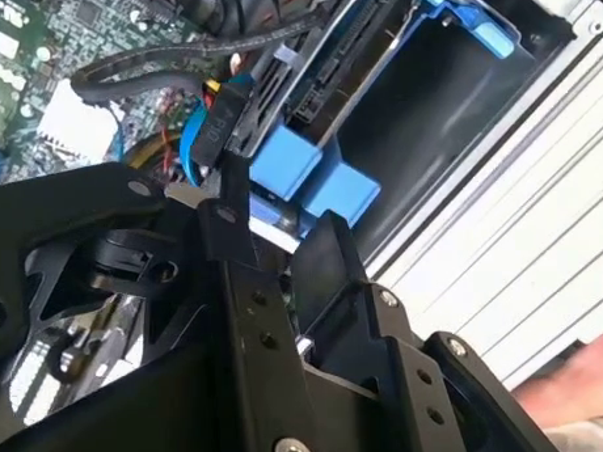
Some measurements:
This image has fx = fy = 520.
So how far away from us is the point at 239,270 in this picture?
Approximately 9.6 centimeters.
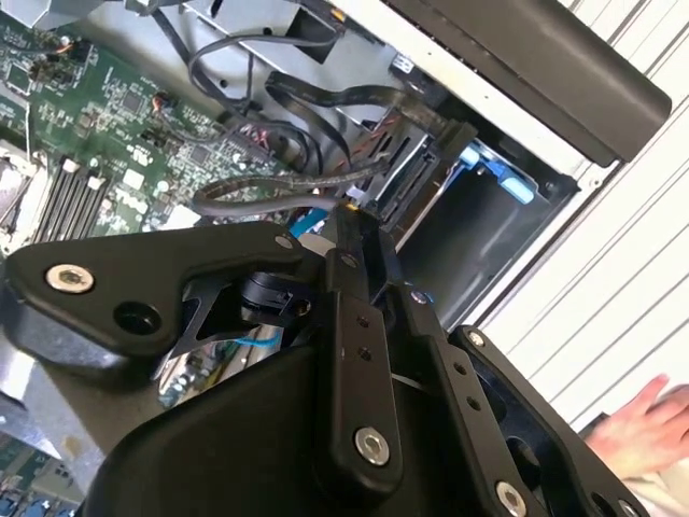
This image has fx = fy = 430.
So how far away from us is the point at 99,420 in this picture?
Approximately 6.2 centimeters.
